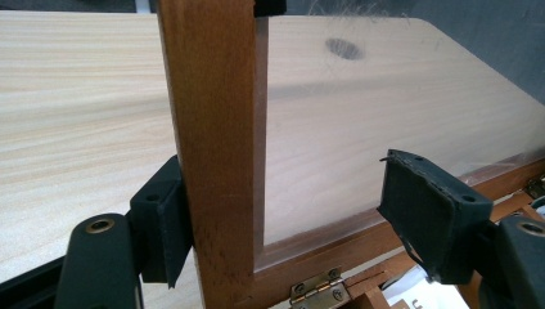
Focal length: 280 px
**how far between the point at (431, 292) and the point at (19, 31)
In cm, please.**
35.6 centimetres

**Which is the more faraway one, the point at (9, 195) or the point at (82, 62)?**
the point at (82, 62)

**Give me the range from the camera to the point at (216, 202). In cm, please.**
7.0 centimetres

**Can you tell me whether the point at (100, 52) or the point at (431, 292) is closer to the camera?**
the point at (431, 292)

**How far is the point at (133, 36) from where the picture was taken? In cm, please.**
27.0 centimetres

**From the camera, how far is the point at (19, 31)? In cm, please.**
23.8 centimetres

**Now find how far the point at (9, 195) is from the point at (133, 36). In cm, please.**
18.0 centimetres

